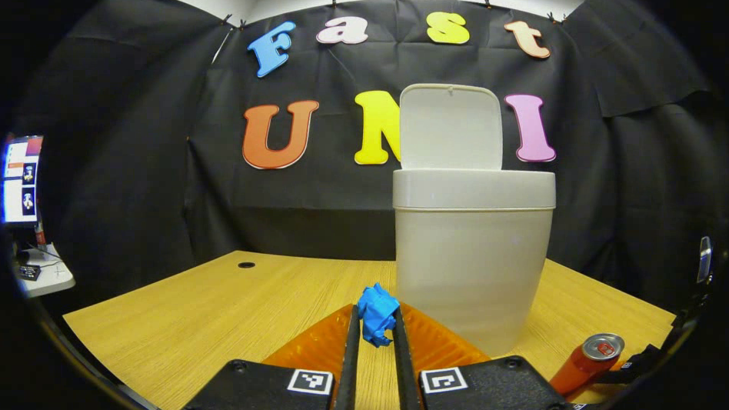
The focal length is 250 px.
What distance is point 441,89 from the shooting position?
1.204 feet

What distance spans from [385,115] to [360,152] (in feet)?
0.555

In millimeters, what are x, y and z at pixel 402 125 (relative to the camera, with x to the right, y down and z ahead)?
(64, -154, 395)

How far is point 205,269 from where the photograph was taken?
54.3 cm

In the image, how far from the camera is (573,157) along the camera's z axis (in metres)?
0.644

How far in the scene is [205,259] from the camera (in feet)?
2.629

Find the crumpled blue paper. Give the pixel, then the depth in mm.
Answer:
(377,314), 127 mm

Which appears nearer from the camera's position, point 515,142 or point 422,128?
point 422,128

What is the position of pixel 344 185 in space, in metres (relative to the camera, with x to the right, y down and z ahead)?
(-0.063, -0.070, 0.784)

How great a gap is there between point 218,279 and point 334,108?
2.330 feet

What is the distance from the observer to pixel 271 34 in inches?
32.02

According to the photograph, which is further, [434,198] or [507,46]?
[507,46]

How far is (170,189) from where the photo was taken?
705mm

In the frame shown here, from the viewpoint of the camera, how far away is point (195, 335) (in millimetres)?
261

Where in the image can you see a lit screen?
[19, 181]

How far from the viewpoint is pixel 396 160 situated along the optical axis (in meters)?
0.770

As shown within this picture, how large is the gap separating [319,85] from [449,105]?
2.050 ft

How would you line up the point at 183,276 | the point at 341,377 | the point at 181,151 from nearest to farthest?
the point at 341,377
the point at 183,276
the point at 181,151

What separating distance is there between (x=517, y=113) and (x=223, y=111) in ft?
3.618
